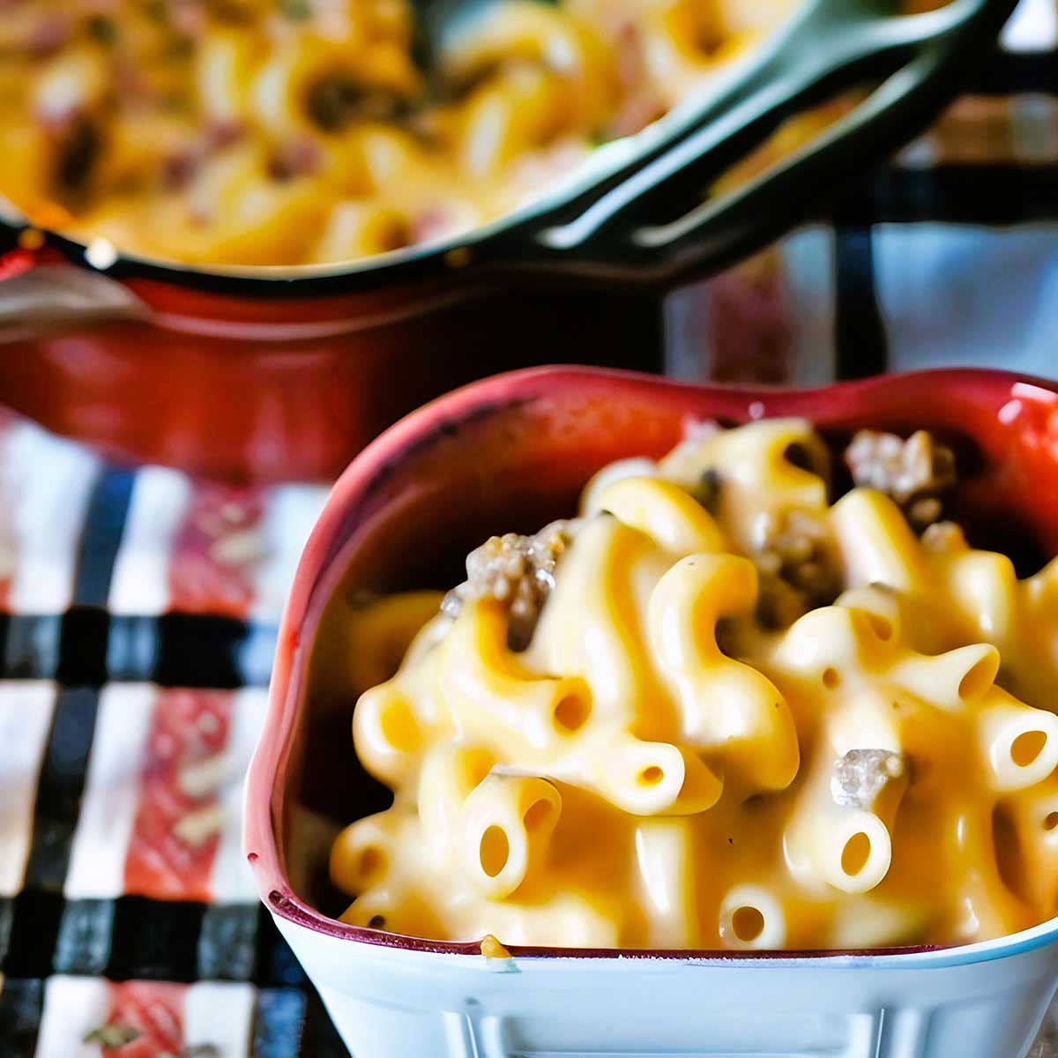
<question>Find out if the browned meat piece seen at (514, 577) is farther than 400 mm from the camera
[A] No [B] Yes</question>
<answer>[A]</answer>
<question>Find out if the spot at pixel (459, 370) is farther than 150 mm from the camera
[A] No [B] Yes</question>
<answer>[B]</answer>
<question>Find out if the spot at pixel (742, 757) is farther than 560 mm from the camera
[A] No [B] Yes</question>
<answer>[A]</answer>
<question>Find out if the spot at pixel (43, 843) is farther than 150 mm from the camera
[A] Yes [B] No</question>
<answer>[A]</answer>
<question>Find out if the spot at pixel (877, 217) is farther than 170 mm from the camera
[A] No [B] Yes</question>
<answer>[B]</answer>
